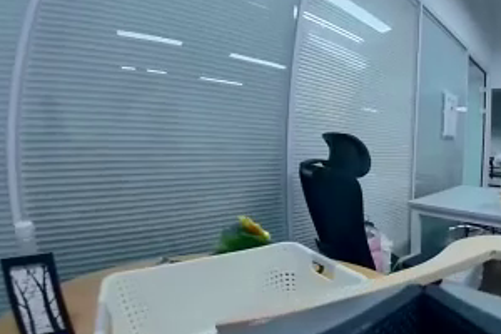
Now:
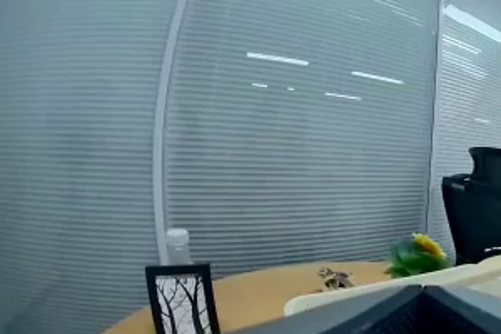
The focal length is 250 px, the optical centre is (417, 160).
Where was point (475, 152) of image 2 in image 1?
[327, 138]
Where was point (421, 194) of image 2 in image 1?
[278, 183]
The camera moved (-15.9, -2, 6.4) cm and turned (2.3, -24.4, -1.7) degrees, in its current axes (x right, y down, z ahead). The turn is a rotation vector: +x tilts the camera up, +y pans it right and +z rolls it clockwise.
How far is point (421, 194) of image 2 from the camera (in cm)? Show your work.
Match in image 1: (278, 183)
Lens distortion: too large to triangulate
Estimated depth ≈ 113.4 cm
